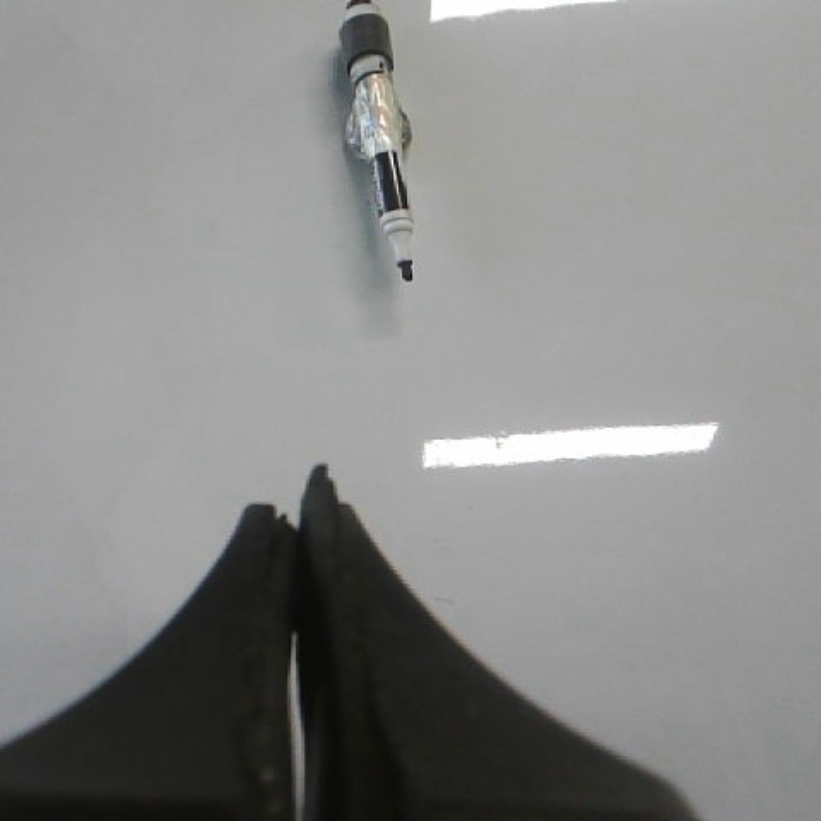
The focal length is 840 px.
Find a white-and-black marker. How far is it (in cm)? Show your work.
Location: (378, 129)
Edge pixels: (349, 142), (409, 138)
Size in the image = √((409 − 349)² + (142 − 138)²) = 60 px
Real size ≈ 2.7 cm
Distance = focal length × real size ÷ size in the image = 840 × 2.7 ÷ 60 = 37.8 cm
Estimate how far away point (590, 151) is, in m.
0.389
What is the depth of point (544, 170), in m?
0.389
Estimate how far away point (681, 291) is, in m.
0.373
